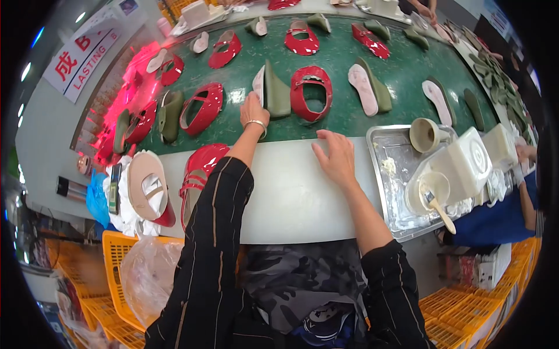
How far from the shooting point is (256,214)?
37.6 centimetres

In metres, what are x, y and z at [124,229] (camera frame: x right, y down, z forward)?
(-0.515, 0.194, 0.412)

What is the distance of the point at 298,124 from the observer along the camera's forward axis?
517 millimetres

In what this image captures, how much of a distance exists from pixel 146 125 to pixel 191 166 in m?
0.401

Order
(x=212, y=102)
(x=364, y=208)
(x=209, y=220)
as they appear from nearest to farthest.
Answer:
(x=209, y=220)
(x=364, y=208)
(x=212, y=102)

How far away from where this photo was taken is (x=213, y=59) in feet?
2.195

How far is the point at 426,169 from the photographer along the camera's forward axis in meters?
0.334

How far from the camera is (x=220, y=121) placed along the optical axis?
0.560m

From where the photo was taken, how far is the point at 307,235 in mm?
384

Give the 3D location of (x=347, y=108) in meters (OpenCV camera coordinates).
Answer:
(0.222, -0.203, 0.518)

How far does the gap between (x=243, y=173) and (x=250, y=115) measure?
0.178 metres

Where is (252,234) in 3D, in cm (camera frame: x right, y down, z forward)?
(-5.4, 13.6, 37.0)

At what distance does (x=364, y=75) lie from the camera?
1.592 feet

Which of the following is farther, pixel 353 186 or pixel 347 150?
pixel 347 150

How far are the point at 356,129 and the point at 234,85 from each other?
453mm

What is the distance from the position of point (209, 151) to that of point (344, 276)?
1.634 ft

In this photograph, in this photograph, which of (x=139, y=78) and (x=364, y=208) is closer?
(x=364, y=208)

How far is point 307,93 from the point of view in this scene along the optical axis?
552 mm

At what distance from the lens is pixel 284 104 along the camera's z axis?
0.509 m

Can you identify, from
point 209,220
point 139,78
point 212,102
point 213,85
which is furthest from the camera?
point 139,78

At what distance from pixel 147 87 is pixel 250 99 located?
79.7 centimetres

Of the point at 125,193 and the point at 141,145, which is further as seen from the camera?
the point at 141,145

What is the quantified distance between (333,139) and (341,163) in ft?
0.192
